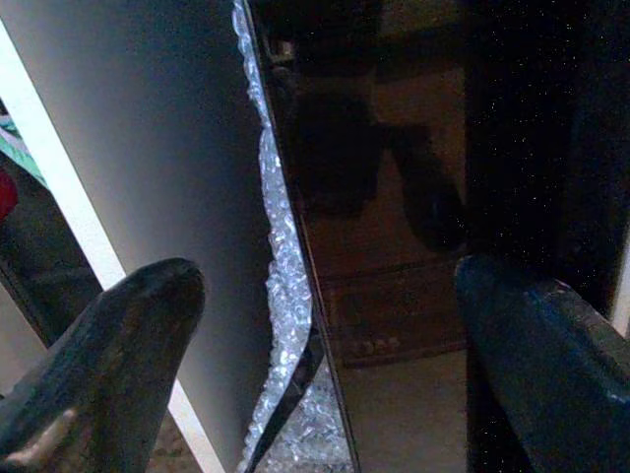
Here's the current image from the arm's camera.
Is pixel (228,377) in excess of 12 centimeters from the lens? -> Yep.
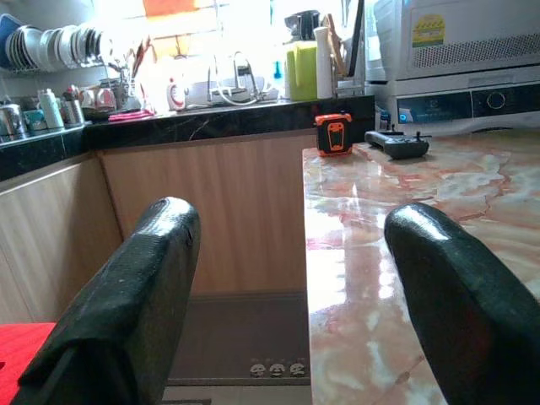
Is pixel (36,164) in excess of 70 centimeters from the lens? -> Yep.
